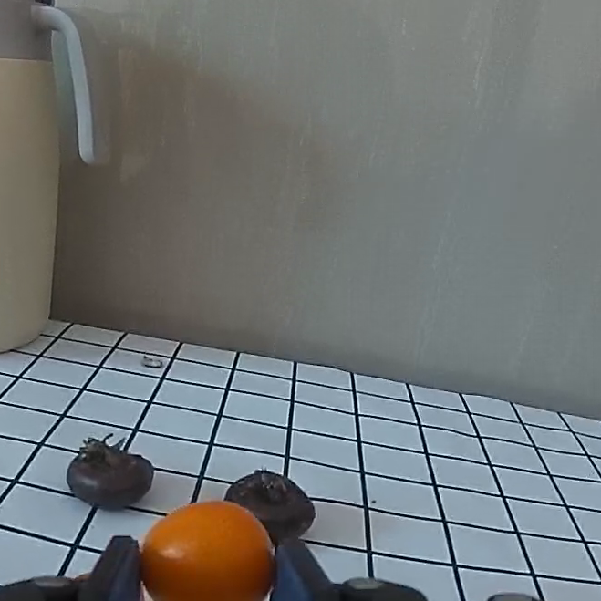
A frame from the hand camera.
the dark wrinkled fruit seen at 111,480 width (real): 4.1 centimeters
